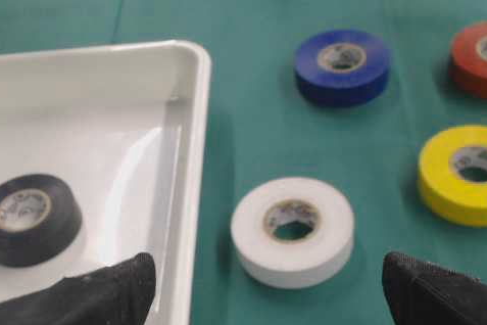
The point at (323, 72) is 1.9 centimeters above the table.
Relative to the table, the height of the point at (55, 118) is 0.0 centimeters.
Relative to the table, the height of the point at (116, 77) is 2.2 centimeters.
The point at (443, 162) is 2.0 centimeters above the table.
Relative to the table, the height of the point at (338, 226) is 2.0 centimeters.
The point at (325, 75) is 1.9 centimeters above the table.
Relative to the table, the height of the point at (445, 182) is 2.0 centimeters.
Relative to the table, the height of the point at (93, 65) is 3.4 centimeters.
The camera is 32.7 centimeters above the table.
